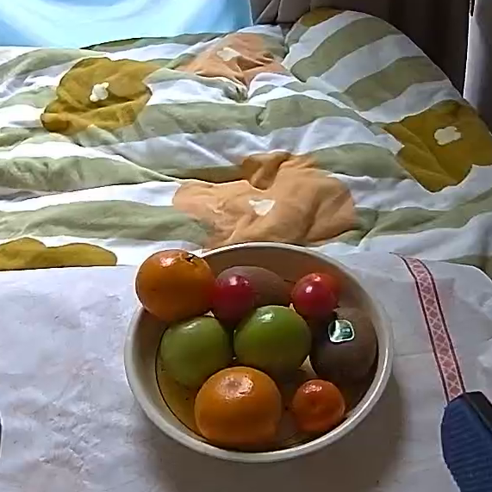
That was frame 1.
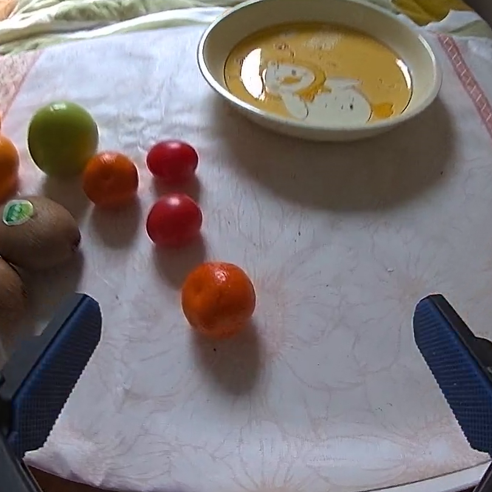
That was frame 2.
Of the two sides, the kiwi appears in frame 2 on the left.
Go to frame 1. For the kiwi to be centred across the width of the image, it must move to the left.
